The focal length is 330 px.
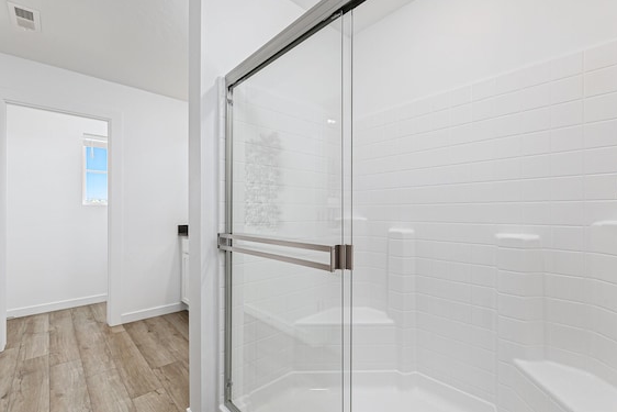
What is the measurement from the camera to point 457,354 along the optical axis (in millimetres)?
1702

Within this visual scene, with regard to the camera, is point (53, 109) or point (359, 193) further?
point (53, 109)

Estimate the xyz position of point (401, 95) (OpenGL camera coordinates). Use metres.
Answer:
(0.58, 0.69, -2.06)

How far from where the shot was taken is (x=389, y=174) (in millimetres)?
2105

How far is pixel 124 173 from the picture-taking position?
10.5 feet

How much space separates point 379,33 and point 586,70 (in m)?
1.24

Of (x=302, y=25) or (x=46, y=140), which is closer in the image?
(x=302, y=25)

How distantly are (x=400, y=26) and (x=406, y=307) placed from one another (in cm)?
171

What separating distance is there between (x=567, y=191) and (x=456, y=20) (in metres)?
1.07

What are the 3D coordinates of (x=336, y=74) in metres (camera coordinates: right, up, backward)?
(0.10, 0.44, -1.12)

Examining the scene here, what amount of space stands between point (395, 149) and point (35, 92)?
2.90 m

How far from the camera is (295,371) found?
48.3 inches

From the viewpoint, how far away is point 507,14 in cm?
157

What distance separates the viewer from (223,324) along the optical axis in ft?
5.19

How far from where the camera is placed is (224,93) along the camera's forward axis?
163 centimetres

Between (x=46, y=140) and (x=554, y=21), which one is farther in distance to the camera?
(x=46, y=140)

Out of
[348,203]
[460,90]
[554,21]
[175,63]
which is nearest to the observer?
[348,203]

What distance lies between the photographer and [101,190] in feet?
13.0

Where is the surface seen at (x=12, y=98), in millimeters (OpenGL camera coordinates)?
(-2313, 838, -2633)

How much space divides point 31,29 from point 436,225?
2947mm

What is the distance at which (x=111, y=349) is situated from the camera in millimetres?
2575

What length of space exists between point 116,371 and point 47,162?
8.52 ft

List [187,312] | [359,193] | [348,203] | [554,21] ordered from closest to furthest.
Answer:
[348,203] → [554,21] → [359,193] → [187,312]
